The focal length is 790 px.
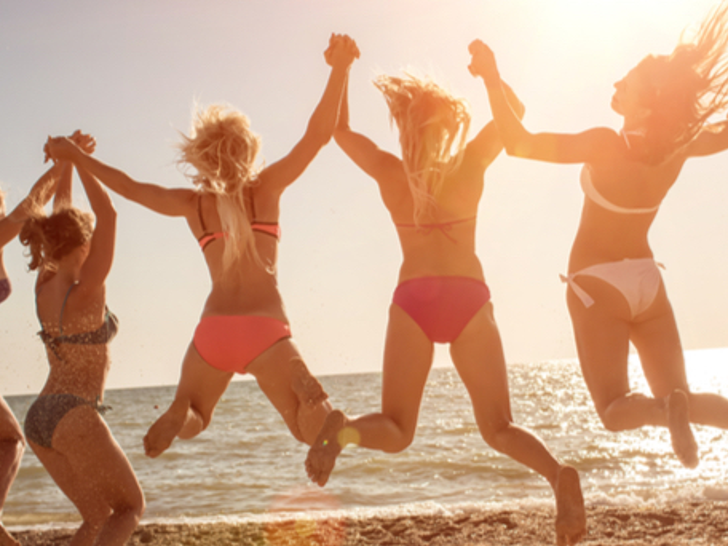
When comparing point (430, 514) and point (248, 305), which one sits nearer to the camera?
point (248, 305)

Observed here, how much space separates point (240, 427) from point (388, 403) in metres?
21.1

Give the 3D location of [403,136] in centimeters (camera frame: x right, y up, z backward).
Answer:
(21, 74, -431)

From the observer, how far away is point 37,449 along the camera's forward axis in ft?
15.6

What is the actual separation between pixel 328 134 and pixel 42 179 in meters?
2.24

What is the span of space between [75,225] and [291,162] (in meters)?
1.39

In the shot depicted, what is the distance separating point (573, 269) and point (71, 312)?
2.90 metres

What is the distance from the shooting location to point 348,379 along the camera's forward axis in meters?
69.9

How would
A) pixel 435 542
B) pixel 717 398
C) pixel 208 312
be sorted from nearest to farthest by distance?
pixel 717 398 < pixel 208 312 < pixel 435 542

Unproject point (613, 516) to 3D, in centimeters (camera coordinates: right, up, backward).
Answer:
(295, -287, -924)

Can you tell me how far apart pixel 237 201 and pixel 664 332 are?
2.43 metres

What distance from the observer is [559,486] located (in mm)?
3767

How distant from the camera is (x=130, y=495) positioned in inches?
181

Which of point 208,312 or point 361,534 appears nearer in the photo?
point 208,312

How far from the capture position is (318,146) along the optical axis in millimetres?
4636

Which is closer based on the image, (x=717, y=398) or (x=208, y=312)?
(x=717, y=398)

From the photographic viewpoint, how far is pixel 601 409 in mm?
4055

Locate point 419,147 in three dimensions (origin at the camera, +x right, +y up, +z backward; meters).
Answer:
(0.30, 0.67, -4.23)

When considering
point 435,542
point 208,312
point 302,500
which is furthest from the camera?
point 302,500

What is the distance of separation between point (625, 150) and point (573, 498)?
5.93 ft

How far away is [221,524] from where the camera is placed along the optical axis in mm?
10411

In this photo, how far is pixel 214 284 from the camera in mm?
4469

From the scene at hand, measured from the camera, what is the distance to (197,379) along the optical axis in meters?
4.39
